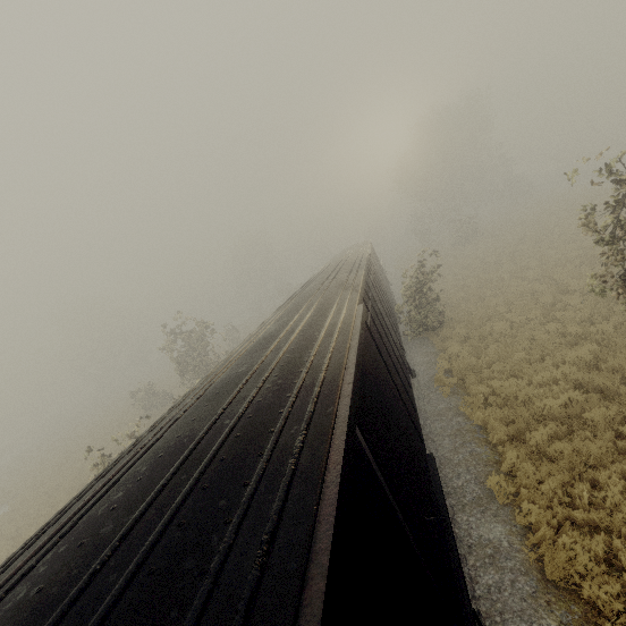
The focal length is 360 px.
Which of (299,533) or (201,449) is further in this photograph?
(201,449)

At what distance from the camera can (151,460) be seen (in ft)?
11.1

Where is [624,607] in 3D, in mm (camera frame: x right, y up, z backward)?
(4660, -4429, -5566)

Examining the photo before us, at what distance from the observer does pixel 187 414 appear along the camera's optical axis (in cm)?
439

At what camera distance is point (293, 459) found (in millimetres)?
2583

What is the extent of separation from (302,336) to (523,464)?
20.4ft

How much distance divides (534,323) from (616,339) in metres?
3.62

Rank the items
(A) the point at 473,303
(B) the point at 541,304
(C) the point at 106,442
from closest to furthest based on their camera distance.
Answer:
(B) the point at 541,304
(A) the point at 473,303
(C) the point at 106,442

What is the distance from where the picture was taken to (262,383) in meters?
4.28

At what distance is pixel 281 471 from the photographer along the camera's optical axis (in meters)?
2.54

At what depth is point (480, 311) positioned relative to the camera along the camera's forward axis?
18.2 metres

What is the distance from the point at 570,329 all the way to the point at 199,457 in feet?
44.8

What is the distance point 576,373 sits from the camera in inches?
415

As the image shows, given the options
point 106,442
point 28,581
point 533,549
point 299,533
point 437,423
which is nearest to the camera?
point 299,533

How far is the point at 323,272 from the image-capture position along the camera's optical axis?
15910 millimetres

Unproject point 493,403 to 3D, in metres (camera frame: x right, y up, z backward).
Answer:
(5.58, -2.81, -11.45)

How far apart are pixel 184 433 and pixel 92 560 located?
5.08 ft

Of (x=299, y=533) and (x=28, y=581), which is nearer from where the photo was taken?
(x=299, y=533)

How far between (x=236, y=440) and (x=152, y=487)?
74 cm

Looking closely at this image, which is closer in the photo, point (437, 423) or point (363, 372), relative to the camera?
point (363, 372)

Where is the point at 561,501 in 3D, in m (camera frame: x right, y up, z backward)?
(4.92, -3.76, -7.35)
